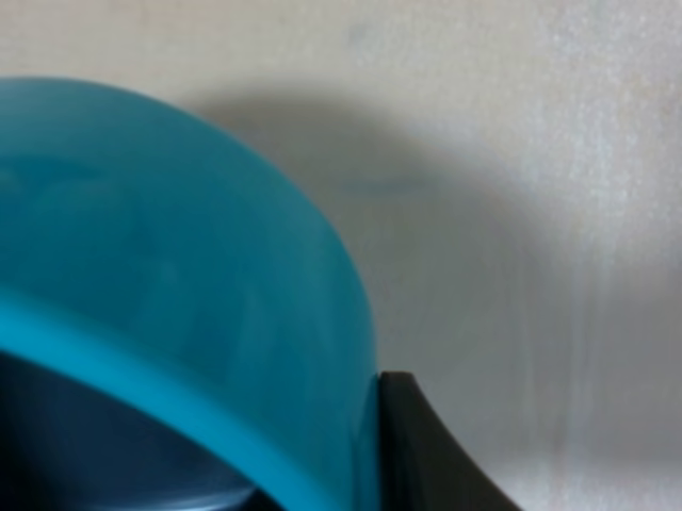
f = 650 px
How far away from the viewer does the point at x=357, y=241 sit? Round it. 17 cm
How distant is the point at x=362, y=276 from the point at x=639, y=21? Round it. 9 cm
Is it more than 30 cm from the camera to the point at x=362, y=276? no
